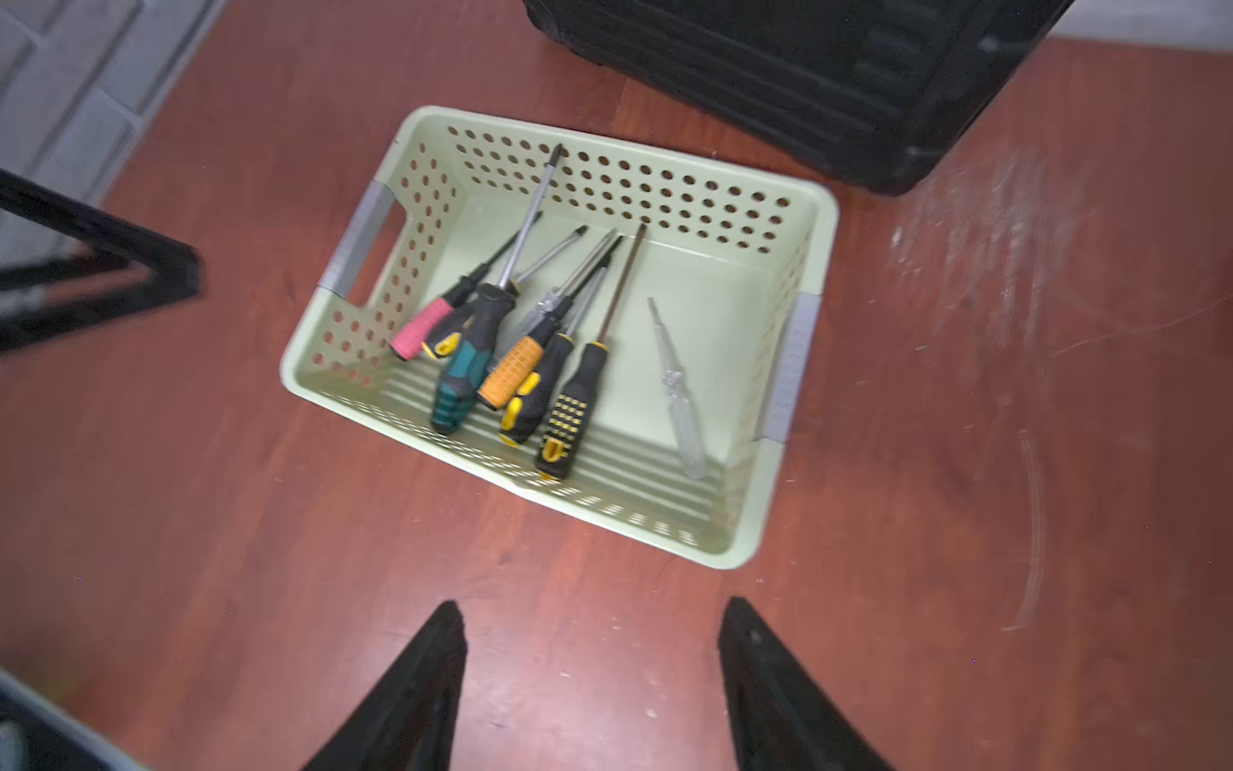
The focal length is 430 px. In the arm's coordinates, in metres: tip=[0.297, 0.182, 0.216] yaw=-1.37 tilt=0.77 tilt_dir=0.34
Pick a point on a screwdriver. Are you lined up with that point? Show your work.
Screwdriver: pixel (571, 413)
Where the gripper would land if it went straight down: (643, 558)
Error right in the image ≈ -0.045 m
Error up in the image ≈ 0.088 m
Image right, in the arm's axes = (cos(yaw), sin(yaw)) = (cos(-1.37), sin(-1.37)) = (0.199, -0.980)
Image up, in the arm's axes = (-sin(yaw), cos(yaw)) = (0.980, 0.199)
Move = error right · image right + error up · image up = -0.045 · (0.199, -0.980) + 0.088 · (0.980, 0.199) = (0.077, 0.062) m
New position = tip + move = (0.297, 0.182) + (0.077, 0.062) = (0.374, 0.244) m
Length of the move = √(0.077² + 0.062²) = 0.099 m
Lined up (within 0.02 m)? 0.099 ≥ 0.02, so no
